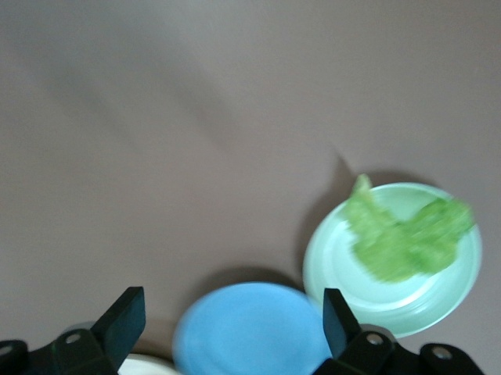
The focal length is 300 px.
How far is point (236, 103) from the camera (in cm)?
33.0
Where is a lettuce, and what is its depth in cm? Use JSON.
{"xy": [400, 238], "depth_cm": 34.7}
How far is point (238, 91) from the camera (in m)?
0.327
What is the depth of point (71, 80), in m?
0.324
